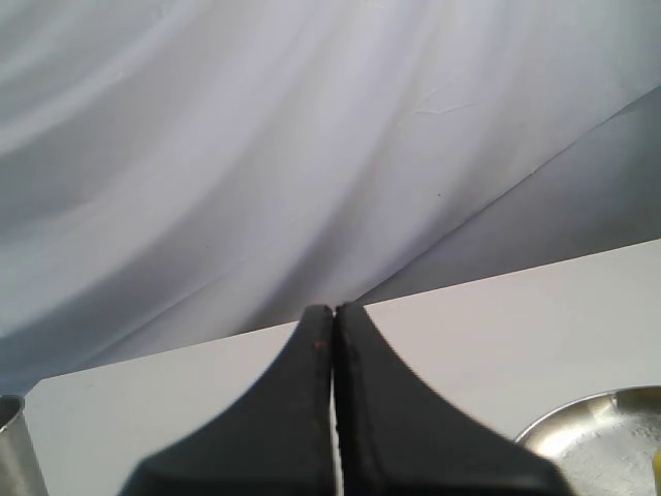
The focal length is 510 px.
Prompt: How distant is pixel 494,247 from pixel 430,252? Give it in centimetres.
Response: The segment joining pixel 430,252 and pixel 494,247 has a length of 9.3cm.

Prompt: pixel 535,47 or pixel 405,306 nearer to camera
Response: Out of pixel 535,47 and pixel 405,306, closest to the camera is pixel 405,306.

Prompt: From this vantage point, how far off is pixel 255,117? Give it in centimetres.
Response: Pixel 255,117 lies at roughly 64.8cm from the camera.

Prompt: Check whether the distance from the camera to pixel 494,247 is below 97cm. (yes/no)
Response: yes

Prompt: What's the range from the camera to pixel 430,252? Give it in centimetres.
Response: Relative to the camera, pixel 430,252 sits at a depth of 74.3cm.

